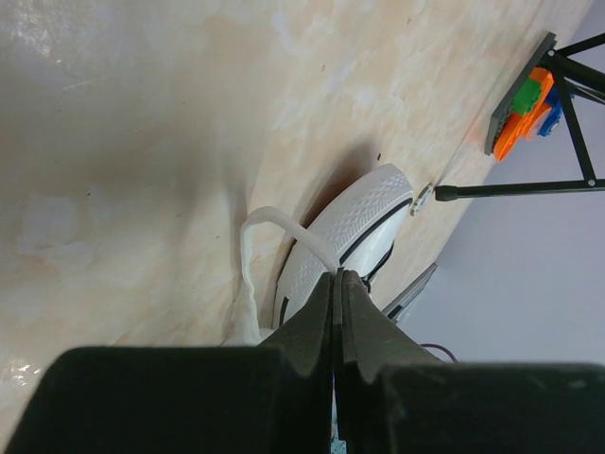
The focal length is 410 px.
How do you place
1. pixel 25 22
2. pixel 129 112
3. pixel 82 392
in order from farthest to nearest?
1. pixel 129 112
2. pixel 25 22
3. pixel 82 392

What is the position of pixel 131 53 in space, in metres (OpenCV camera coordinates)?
(-0.040, -0.041, 0.100)

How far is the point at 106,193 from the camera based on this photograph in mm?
118

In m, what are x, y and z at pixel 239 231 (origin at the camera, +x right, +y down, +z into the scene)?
(-0.027, 0.002, 0.183)

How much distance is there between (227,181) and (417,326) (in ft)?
3.17

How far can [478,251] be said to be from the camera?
2.886ft

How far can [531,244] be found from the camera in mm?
806

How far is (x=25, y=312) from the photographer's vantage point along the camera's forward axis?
4.73 inches

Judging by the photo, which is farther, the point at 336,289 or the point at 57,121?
the point at 336,289

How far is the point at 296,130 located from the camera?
172 millimetres

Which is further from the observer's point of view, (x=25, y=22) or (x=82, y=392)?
(x=25, y=22)

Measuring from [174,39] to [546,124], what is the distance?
715 millimetres

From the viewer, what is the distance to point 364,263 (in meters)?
0.23

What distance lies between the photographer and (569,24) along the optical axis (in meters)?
0.55

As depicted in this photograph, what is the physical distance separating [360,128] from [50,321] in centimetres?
16.1

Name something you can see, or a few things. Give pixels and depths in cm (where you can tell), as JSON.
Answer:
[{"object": "white lace", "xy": [296, 228]}, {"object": "sneaker", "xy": [349, 222], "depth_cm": 21.2}]

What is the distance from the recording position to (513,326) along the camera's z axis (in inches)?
34.38

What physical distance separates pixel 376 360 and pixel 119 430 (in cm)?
5.0
